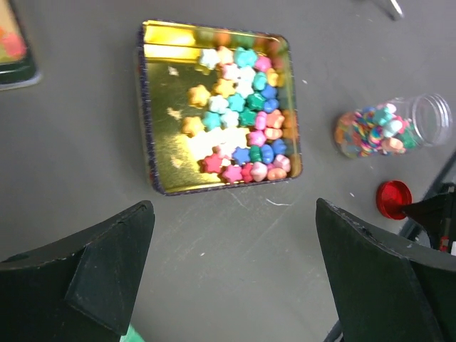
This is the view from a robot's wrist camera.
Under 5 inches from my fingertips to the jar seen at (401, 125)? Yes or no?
no

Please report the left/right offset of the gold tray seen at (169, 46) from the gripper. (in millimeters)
74 to the left

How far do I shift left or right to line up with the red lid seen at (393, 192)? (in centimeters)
26.7 to the right

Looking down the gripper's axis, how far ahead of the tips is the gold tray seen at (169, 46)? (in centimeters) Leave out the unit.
23.0

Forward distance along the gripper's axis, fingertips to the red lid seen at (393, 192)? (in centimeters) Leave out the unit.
19.1

